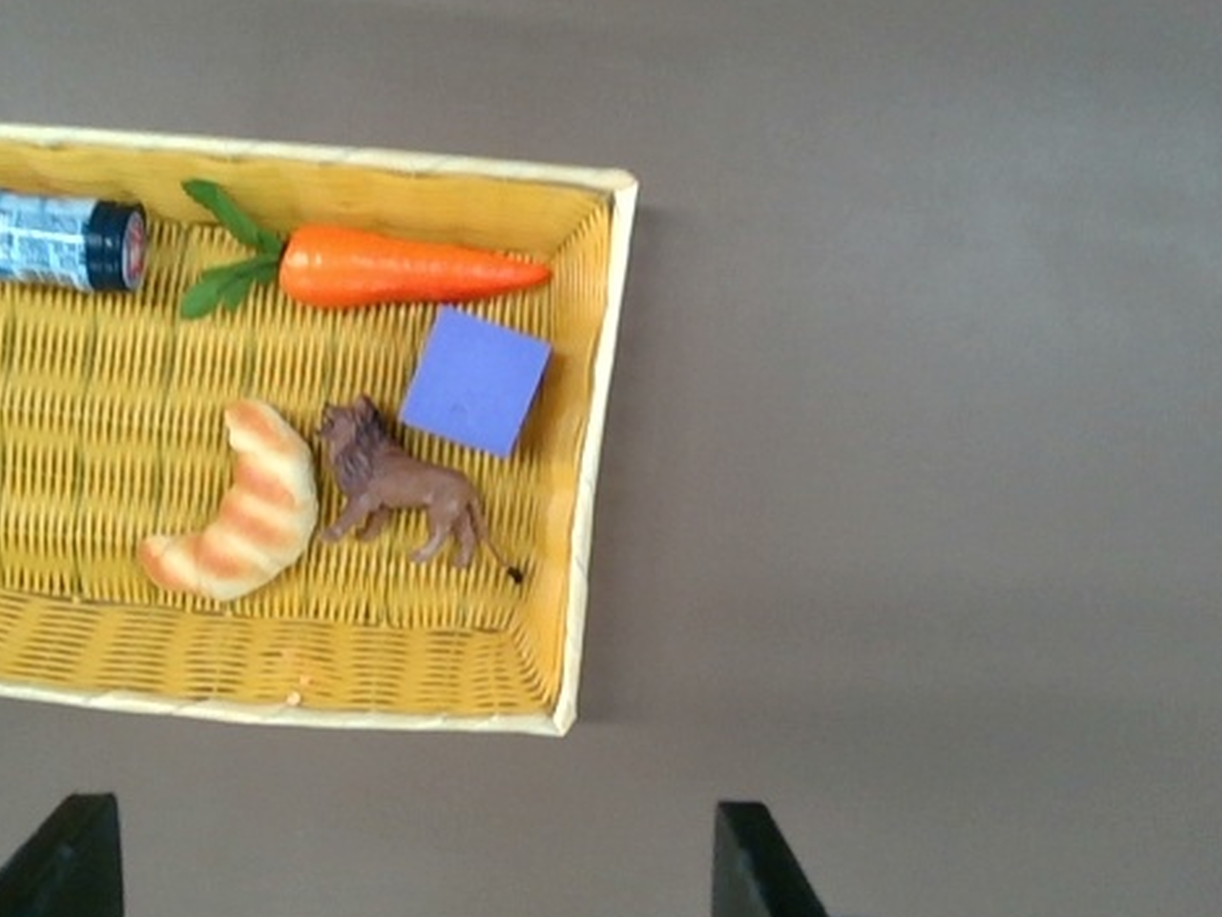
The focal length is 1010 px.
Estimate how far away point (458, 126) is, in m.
0.555
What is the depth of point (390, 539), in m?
0.572
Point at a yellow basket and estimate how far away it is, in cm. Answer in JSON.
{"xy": [27, 427], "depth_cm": 56.7}
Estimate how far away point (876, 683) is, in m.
0.594
